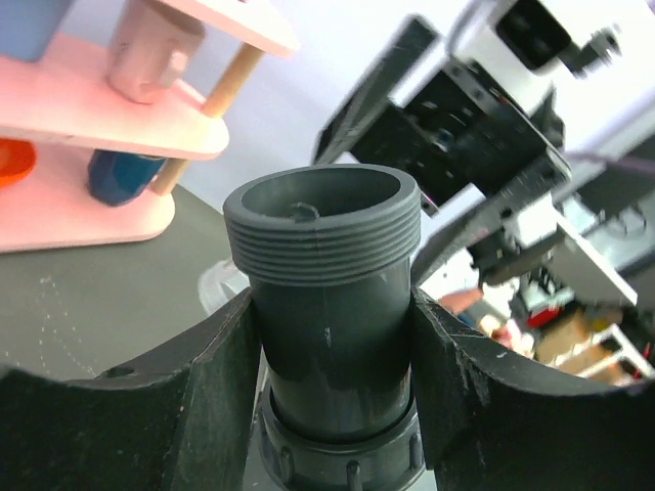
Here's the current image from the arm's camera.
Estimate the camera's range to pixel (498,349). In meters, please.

0.091 meters

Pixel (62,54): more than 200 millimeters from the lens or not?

yes

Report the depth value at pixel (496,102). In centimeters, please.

23.8 centimeters

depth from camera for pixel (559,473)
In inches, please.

2.1 inches

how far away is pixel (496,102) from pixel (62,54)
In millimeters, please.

471 millimeters

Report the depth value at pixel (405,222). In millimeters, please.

103 millimeters

